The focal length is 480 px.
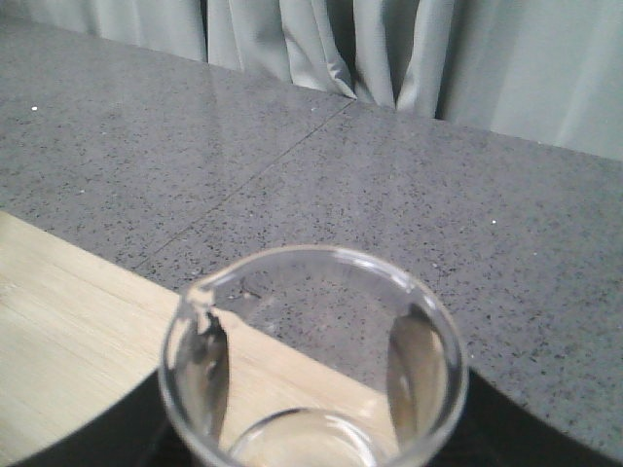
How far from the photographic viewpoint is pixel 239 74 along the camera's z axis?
21.70 inches

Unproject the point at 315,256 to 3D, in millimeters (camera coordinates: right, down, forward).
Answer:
(0, 7, 94)

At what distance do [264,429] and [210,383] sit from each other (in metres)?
0.022

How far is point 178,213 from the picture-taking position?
1.081 ft

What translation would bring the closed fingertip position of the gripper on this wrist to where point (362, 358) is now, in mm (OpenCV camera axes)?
(10, -2, -13)

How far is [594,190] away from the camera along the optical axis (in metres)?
0.371

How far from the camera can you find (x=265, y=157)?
0.398 metres

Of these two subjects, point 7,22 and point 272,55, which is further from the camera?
point 7,22

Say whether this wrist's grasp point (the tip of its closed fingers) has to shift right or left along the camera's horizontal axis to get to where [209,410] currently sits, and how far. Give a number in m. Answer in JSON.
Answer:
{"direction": "left", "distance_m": 0.023}

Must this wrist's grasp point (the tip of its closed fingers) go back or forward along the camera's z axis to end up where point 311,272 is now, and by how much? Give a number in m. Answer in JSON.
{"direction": "back", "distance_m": 0.023}

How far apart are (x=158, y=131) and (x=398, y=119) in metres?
0.226

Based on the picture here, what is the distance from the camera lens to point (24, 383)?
0.200 m

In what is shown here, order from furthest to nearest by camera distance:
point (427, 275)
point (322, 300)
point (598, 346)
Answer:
point (427, 275) → point (598, 346) → point (322, 300)

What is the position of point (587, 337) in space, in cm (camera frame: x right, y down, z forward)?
(14.2, 6.0, 25.2)

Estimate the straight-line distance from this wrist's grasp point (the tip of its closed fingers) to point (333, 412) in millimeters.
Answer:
19

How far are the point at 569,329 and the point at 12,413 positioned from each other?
26.4cm

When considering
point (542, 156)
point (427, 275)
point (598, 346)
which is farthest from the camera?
point (542, 156)

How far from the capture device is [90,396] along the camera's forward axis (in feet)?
0.642

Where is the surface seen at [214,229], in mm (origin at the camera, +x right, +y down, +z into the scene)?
(-67, 4, 317)

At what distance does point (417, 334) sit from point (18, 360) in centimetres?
18.8

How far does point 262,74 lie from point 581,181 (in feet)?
1.138

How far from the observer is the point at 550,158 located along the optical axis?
16.23 inches

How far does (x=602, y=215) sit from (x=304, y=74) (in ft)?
1.070

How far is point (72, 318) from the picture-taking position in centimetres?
22.9

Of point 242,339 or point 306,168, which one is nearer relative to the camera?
point 242,339

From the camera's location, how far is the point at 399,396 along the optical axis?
11.0cm

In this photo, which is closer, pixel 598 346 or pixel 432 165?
pixel 598 346
